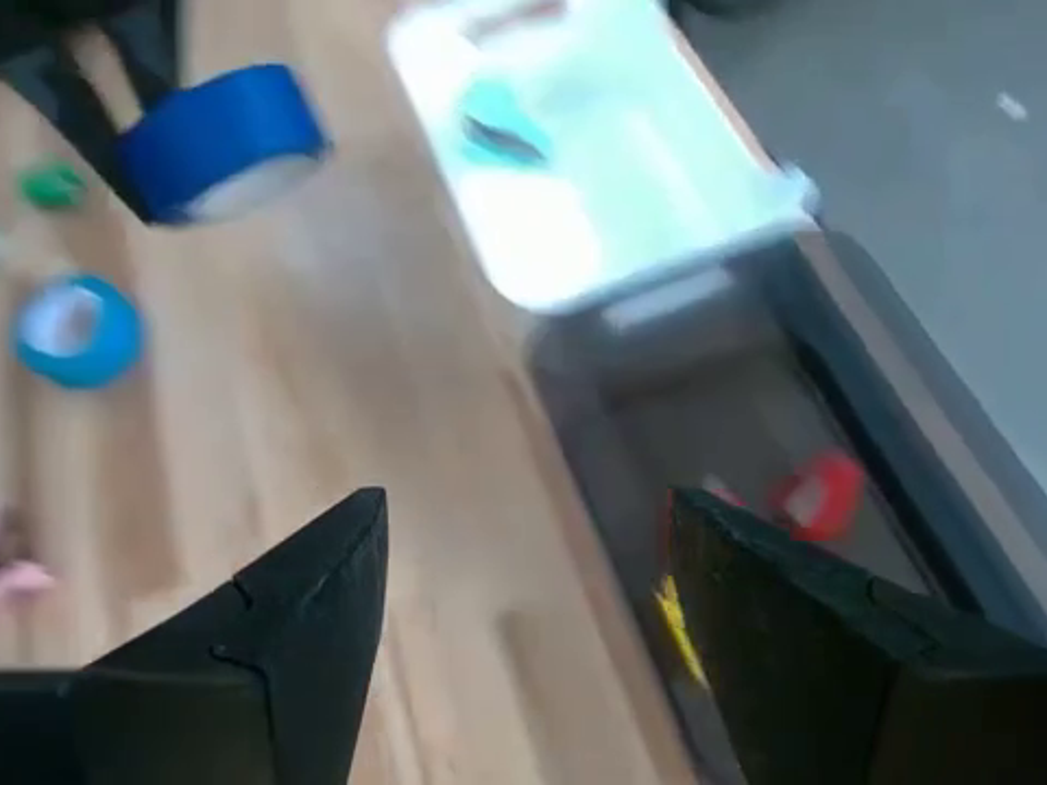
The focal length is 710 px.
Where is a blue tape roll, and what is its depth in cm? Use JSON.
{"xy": [223, 145], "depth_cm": 20.5}
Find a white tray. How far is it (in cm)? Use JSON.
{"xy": [648, 199], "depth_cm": 38.7}
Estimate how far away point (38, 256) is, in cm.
44.2
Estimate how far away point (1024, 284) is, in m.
1.235
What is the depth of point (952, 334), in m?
1.213
